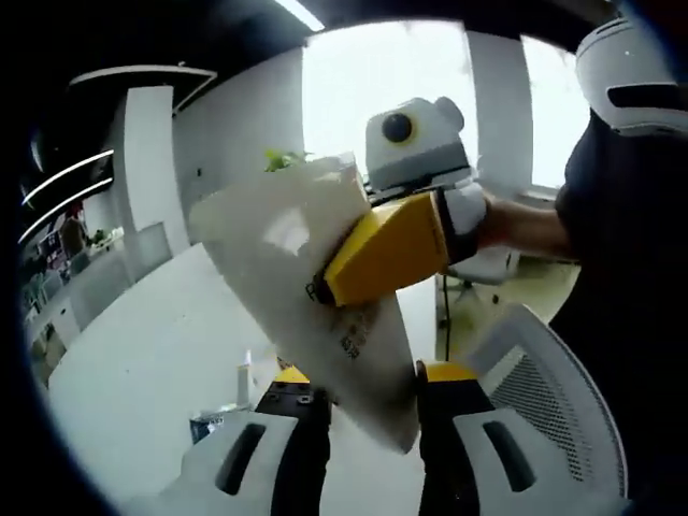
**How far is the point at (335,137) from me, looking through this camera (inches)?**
75.3 inches.

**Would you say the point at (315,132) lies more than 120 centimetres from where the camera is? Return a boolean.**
True

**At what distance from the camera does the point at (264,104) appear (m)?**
1.767 metres.

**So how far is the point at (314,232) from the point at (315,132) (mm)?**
2310 millimetres.

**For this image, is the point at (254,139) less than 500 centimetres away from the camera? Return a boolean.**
True

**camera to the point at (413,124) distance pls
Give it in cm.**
13.1 centimetres.

